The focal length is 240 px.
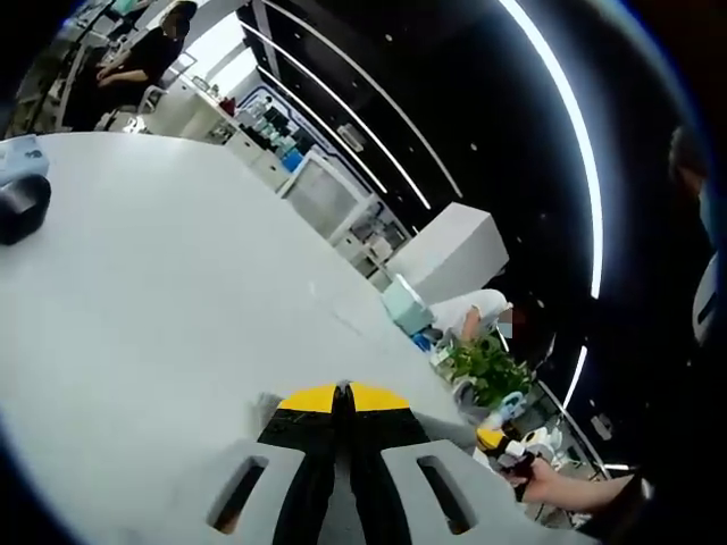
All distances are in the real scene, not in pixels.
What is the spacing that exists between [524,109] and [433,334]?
2.22 meters

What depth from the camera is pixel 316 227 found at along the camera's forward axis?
1191 millimetres

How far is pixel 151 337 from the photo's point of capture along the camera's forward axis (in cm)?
11.7

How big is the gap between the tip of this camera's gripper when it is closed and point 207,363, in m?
0.11

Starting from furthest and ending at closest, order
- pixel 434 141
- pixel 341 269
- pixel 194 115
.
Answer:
pixel 434 141 → pixel 194 115 → pixel 341 269

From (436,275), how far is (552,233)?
5.990 ft

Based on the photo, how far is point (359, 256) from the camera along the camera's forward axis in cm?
293.5

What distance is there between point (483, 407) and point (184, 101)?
342.5 centimetres

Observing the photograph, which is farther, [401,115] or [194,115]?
[401,115]

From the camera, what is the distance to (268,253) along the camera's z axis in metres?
0.41

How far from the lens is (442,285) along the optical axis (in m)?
3.45

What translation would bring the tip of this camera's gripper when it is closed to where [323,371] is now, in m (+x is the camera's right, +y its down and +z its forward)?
(-0.032, 0.065, 0.147)

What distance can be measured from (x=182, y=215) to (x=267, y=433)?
295 mm

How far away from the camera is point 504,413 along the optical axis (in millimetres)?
631

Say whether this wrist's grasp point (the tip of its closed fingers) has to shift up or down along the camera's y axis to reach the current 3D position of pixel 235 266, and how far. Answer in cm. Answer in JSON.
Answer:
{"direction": "up", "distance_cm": 6.3}

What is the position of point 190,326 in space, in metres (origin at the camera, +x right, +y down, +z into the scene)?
(-0.129, 0.040, 0.157)

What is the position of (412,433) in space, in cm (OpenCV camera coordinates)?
(2.0, 5.3, 6.6)

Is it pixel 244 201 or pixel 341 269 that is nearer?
pixel 244 201

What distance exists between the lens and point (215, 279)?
229 millimetres

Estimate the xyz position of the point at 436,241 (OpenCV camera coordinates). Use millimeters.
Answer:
(1368, -556, 3706)

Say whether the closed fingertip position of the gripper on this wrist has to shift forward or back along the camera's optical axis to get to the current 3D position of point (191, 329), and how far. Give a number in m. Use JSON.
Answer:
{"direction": "forward", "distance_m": 0.032}

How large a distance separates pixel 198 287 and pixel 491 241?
3.96m

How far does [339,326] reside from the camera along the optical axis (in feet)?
1.41

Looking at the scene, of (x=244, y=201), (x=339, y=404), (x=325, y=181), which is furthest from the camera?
(x=325, y=181)

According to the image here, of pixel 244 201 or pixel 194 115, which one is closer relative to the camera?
pixel 244 201

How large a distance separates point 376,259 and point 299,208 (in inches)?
78.03

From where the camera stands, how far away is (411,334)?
3.115 ft
